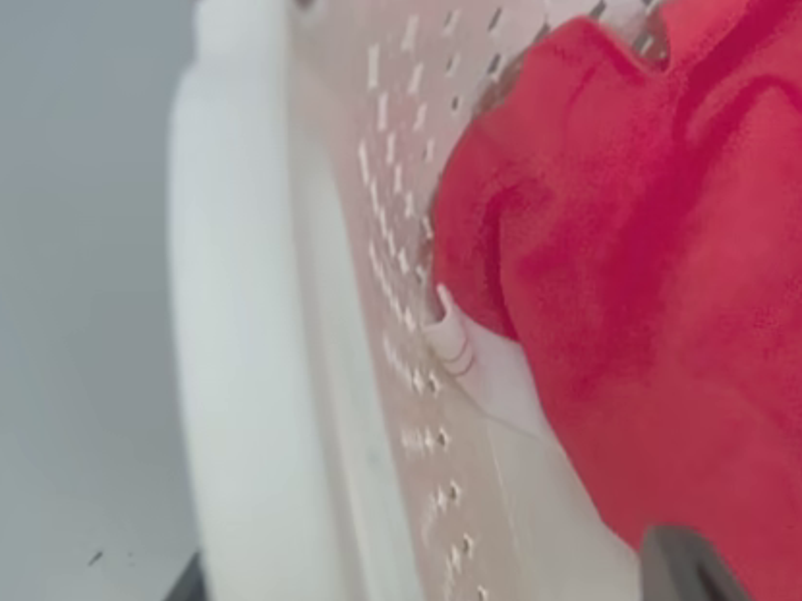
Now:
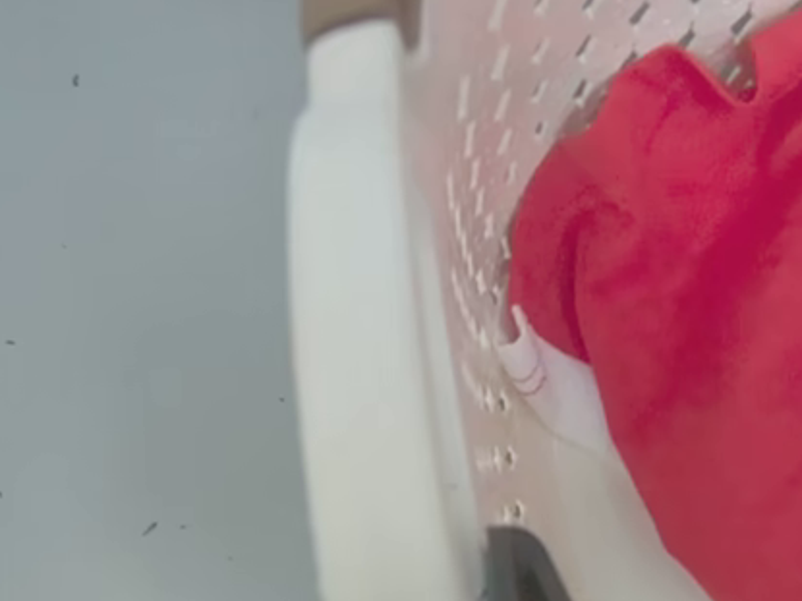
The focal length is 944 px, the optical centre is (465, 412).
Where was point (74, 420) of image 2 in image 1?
out of view
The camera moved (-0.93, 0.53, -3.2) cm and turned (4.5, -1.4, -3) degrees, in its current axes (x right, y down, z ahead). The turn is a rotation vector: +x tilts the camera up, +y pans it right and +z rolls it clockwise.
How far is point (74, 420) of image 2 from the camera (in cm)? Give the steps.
Match in image 1: out of view, so can't triangulate
Depth by eye: about 25.3 cm
